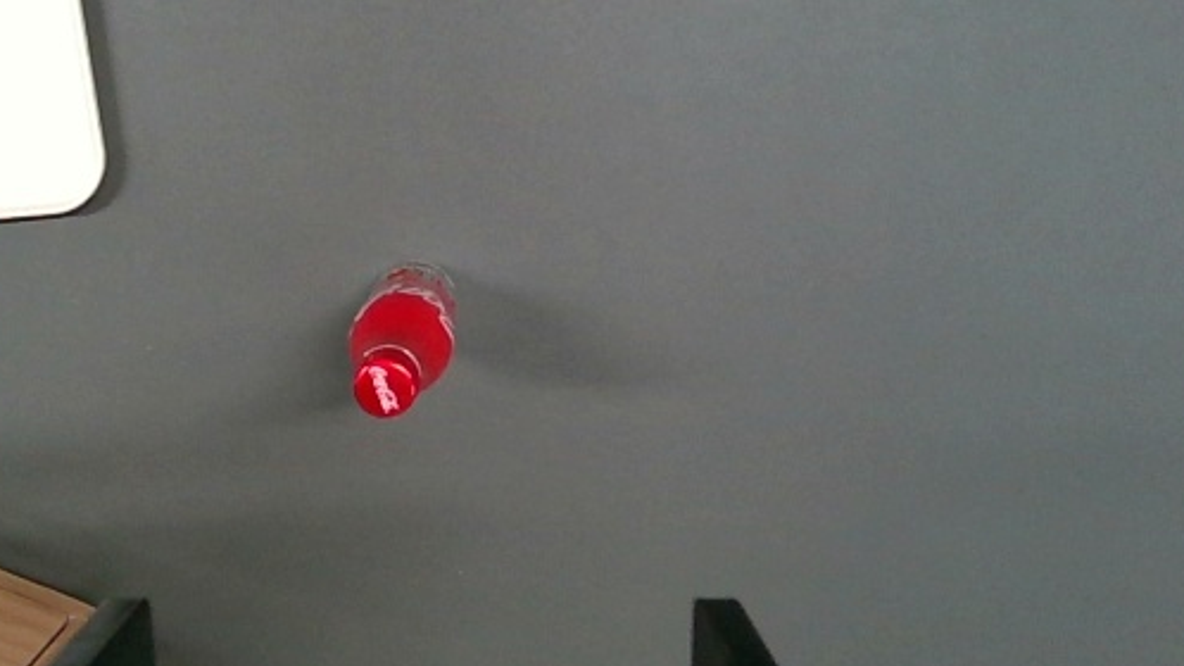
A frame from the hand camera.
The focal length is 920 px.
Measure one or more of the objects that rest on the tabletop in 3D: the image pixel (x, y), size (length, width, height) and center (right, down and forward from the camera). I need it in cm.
- red soda bottle: [402, 336], [4.5, 4.3, 17.9], [-9.3, -0.7, 47.0] cm

